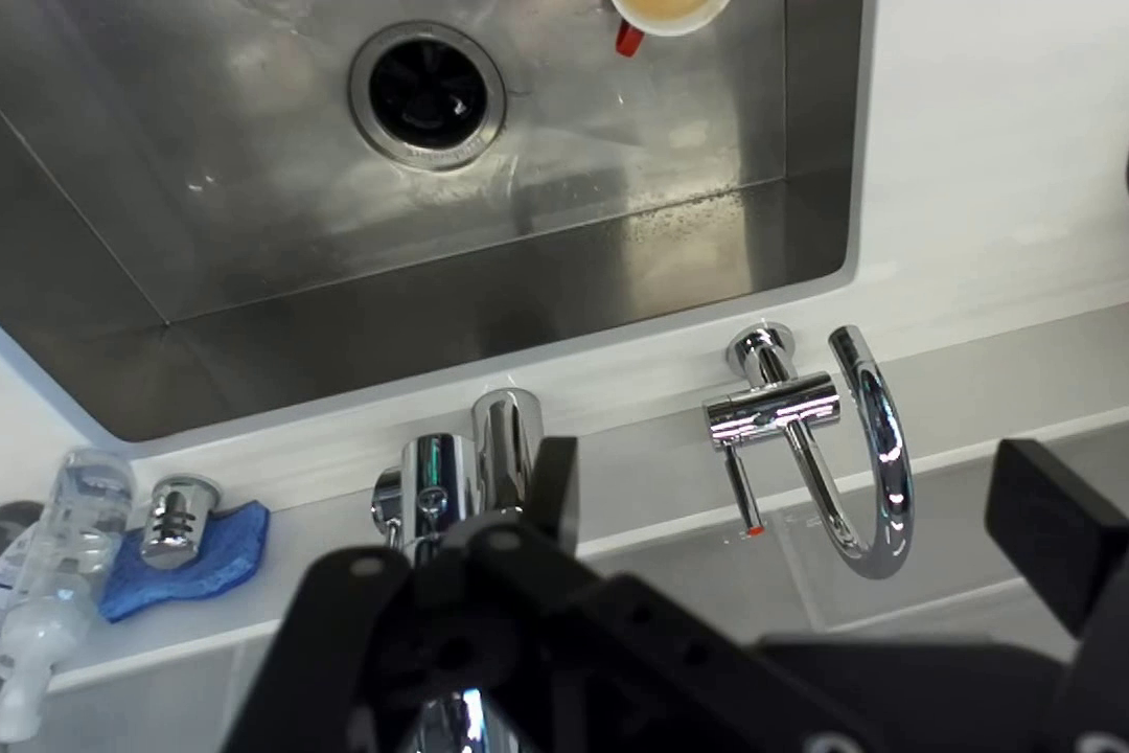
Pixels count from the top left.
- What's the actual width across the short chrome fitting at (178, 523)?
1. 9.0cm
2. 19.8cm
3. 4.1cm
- 3.
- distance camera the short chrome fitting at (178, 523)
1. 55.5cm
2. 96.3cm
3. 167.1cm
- 1.
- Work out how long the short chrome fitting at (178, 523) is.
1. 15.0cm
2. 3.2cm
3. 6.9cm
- 3.
